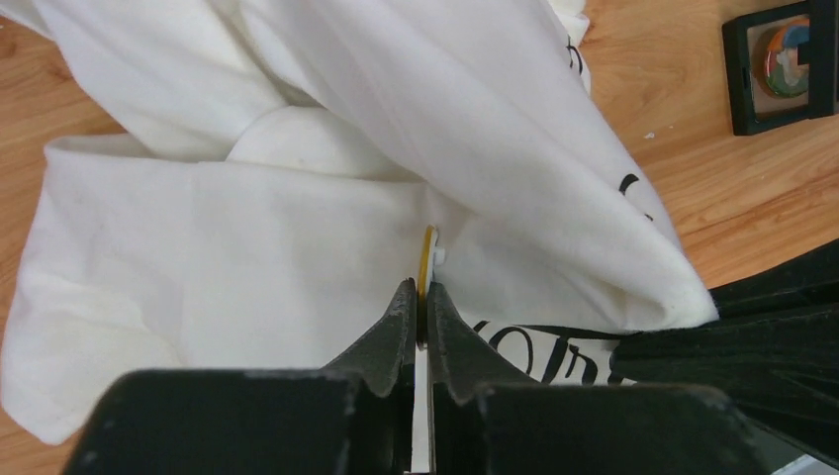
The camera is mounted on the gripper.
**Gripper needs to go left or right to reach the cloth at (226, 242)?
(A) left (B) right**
(A) left

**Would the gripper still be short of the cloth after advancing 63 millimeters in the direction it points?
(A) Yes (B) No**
(B) No

